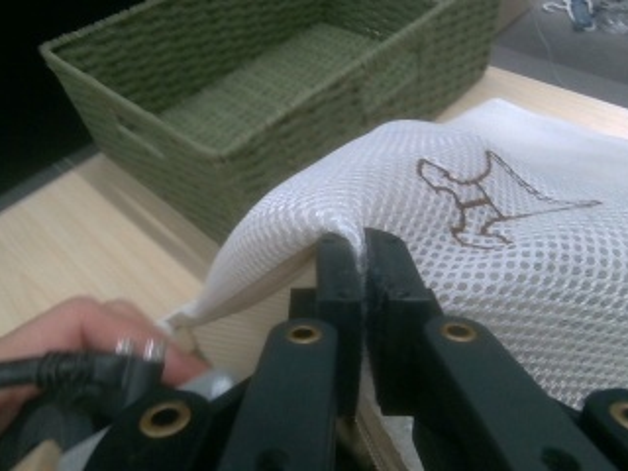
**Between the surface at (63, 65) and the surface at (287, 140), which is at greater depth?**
The surface at (63, 65), by depth.

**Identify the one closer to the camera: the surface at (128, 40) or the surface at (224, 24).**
The surface at (128, 40) is nearer.

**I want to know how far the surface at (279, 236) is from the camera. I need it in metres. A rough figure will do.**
It's roughly 0.12 meters from the lens.

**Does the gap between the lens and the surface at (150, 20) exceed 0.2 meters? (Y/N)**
Y

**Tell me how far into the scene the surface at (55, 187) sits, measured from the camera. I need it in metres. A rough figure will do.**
Around 0.44 meters.

